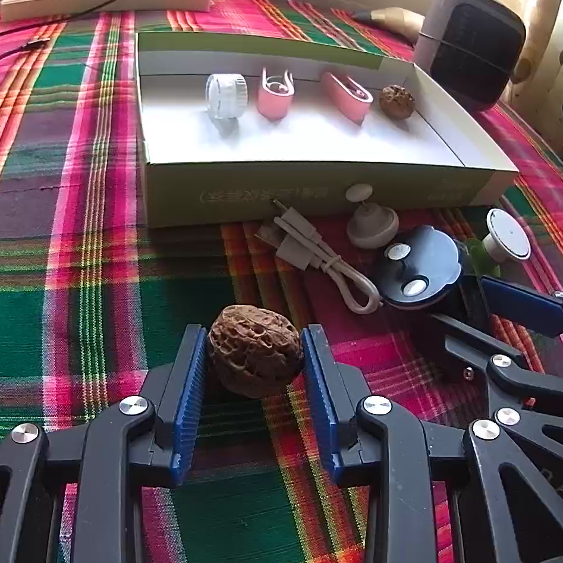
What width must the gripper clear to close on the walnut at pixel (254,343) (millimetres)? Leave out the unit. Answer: 28
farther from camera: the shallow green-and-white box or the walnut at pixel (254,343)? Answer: shallow green-and-white box
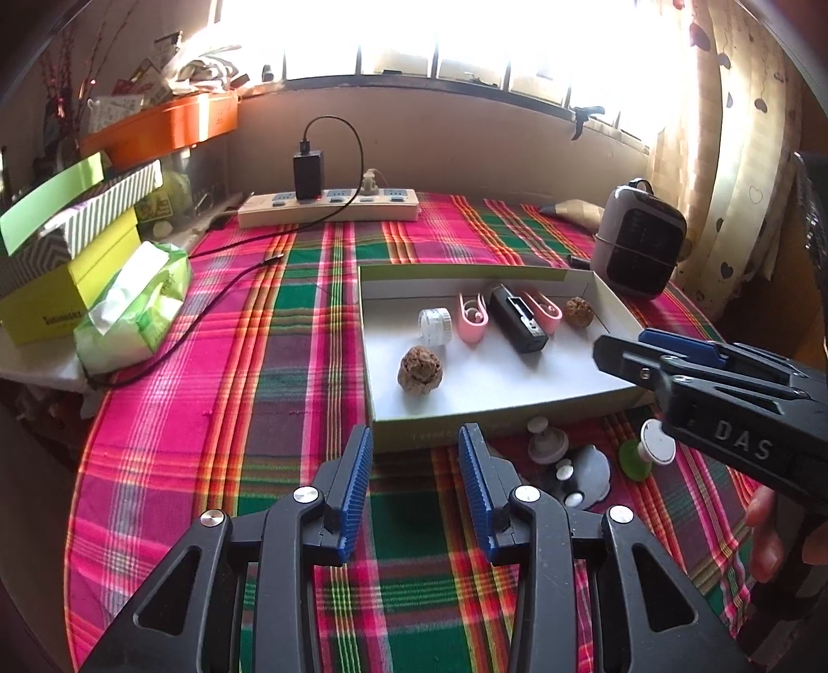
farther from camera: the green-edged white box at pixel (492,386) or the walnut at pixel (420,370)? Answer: green-edged white box
